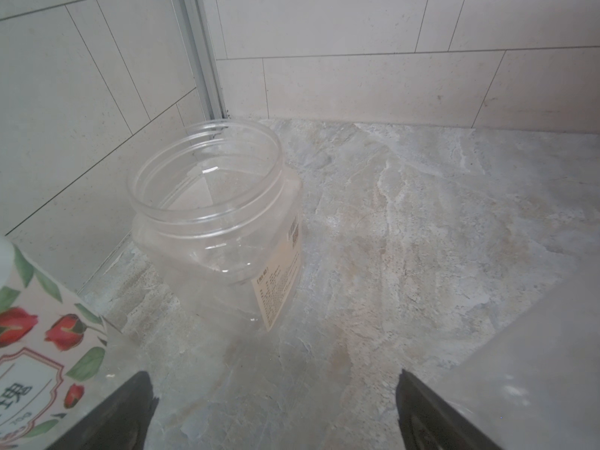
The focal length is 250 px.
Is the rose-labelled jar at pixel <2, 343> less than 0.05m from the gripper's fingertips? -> Nope
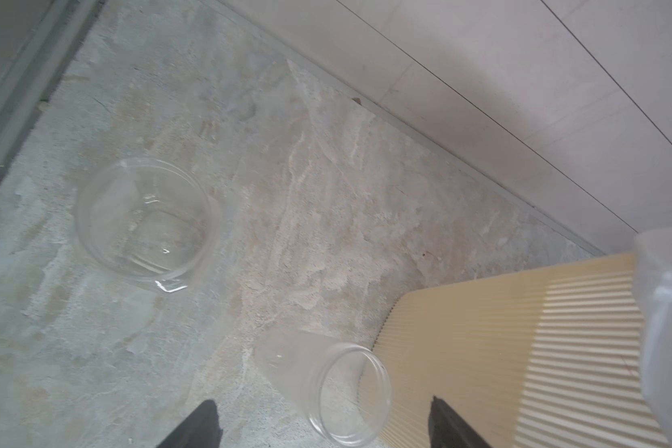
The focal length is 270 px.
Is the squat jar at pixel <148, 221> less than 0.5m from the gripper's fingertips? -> Yep
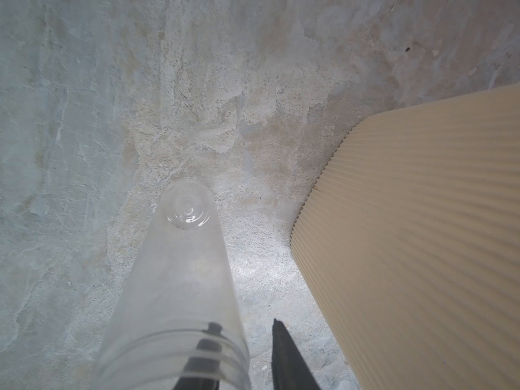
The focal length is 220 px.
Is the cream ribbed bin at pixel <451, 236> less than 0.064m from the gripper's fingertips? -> Nope
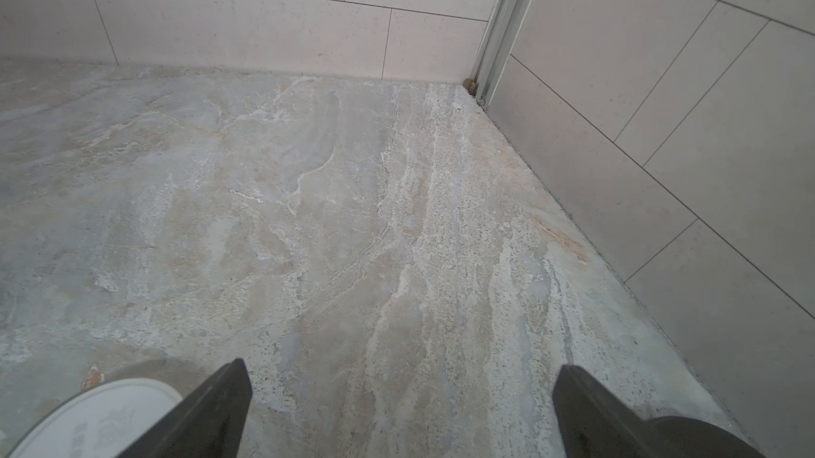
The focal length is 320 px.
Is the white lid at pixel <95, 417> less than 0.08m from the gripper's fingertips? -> Nope
